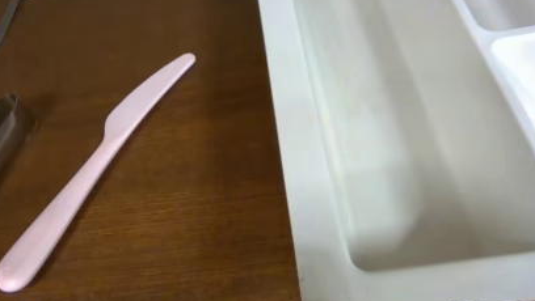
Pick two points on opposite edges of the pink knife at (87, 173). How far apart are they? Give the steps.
Actual size ≈ 16.4 cm
Opposite edges: (1, 289), (170, 62)
Size in the image = √((170 - 1)² + (289 - 62)²) = 283 px
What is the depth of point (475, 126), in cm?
19.4
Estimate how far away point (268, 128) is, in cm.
24.2
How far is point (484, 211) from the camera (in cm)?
18.8
